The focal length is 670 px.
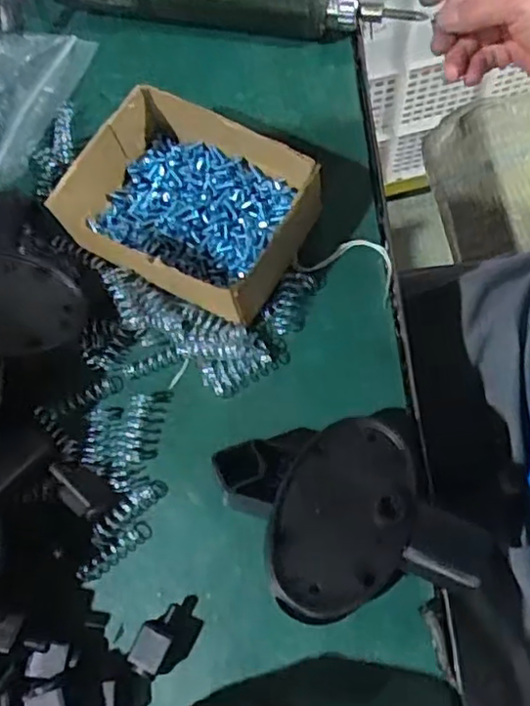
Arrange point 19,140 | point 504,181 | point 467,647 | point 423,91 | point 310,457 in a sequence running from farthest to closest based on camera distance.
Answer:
point 423,91 > point 504,181 > point 19,140 > point 467,647 > point 310,457

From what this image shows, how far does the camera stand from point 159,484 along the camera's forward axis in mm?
376

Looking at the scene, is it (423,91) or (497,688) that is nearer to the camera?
(497,688)

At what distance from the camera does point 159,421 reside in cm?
38.6

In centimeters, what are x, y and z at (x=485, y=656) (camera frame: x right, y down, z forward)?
(12.7, 17.6, 38.2)

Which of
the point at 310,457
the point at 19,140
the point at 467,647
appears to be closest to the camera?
the point at 310,457

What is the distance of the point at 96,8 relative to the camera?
0.45 m

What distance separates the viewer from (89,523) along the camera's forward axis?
36.5cm

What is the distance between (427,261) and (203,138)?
2.825ft

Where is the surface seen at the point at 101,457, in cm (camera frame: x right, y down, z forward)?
(-9.0, 5.8, 37.7)

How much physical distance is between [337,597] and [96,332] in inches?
7.96

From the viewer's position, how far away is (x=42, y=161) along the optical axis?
43.0cm

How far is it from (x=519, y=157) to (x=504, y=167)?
0.052ft

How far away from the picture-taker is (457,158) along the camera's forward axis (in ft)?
2.02

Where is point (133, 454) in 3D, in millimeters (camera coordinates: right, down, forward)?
(-73, 57, 380)

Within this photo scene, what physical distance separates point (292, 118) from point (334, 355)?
173 millimetres

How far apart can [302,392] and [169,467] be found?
8.6 cm

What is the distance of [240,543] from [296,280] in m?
0.15

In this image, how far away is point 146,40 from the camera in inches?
17.95

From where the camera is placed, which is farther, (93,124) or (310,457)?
(93,124)

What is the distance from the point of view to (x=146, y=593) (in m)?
0.36

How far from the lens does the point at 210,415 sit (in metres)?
0.39

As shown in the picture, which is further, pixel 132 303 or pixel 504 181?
pixel 504 181
